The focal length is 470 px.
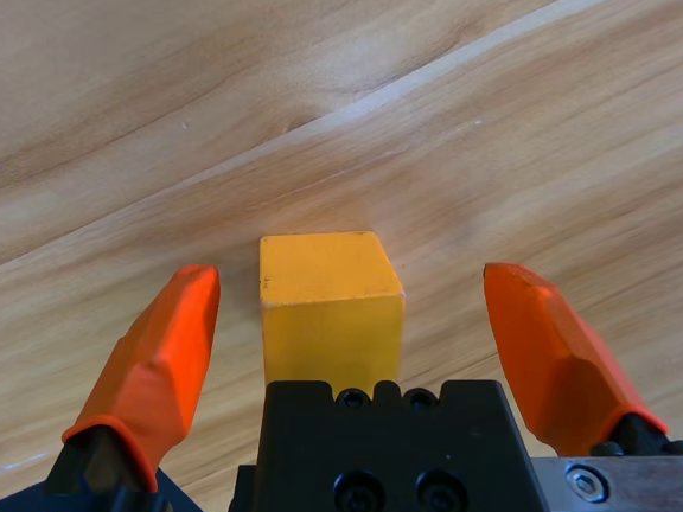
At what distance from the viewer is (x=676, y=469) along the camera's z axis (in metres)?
0.07

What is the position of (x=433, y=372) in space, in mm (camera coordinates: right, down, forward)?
(38, 49, 195)

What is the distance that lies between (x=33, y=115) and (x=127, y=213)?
0.117 ft

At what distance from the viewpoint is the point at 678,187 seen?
17.1 centimetres

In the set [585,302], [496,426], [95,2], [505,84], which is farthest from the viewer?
[585,302]

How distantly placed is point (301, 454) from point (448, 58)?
0.378ft

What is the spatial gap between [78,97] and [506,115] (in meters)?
0.12

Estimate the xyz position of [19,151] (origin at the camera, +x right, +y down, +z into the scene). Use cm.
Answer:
(-9.0, -2.9, 12.8)

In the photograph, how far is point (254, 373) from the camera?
18.0cm

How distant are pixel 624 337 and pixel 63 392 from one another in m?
0.23

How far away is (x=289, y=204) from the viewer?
0.488ft

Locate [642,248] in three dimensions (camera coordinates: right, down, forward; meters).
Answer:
(0.117, -0.003, 0.182)

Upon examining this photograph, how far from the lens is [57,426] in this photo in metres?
0.18

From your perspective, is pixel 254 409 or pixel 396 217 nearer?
pixel 396 217

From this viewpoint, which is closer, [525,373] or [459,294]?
[525,373]

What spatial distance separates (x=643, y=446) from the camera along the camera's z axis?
0.279ft

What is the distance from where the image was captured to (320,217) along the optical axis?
6.01 inches

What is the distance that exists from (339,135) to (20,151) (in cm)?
9.1

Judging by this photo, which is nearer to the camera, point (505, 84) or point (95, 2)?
point (95, 2)

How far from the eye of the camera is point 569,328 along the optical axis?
10.9cm

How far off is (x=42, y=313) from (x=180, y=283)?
67 mm

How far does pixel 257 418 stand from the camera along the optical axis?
0.19 metres

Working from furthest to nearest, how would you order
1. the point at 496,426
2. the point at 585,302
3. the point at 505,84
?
1. the point at 585,302
2. the point at 505,84
3. the point at 496,426
